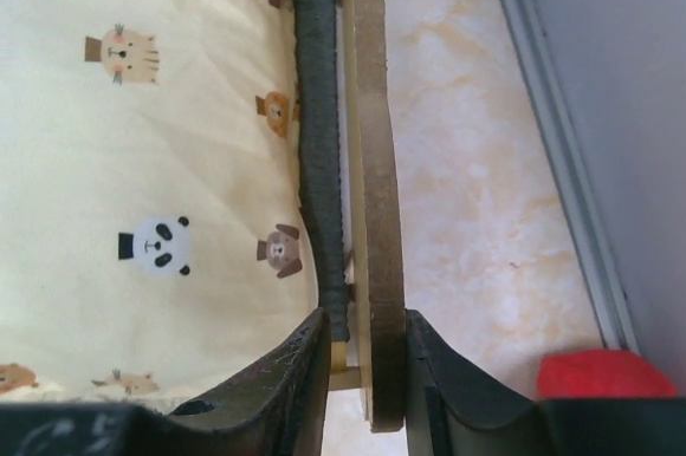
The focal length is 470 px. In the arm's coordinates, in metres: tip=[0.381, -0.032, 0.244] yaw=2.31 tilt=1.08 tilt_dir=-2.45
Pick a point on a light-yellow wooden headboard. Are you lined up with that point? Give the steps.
Light-yellow wooden headboard: at (376, 203)
Where the gripper would land if lowered straight down: (366, 317)
Error right in the image ≈ 0.001 m
Error up in the image ≈ 0.030 m
Image right, in the arm's axes = (cos(yaw), sin(yaw)) = (cos(2.31), sin(2.31)) = (-0.674, 0.739)
Image up, in the arm's axes = (-sin(yaw), cos(yaw)) = (-0.739, -0.674)
Move = error right * image right + error up * image up = 0.001 * (-0.674, 0.739) + 0.030 * (-0.739, -0.674) = (-0.023, -0.019) m
New position = tip + move = (0.381, -0.032) + (-0.023, -0.019) = (0.358, -0.051) m
Distance to move = sqrt((-0.023)^2 + (-0.019)^2) = 0.030 m
Lined up (within 0.02 m)? 0.030 >= 0.02, so no
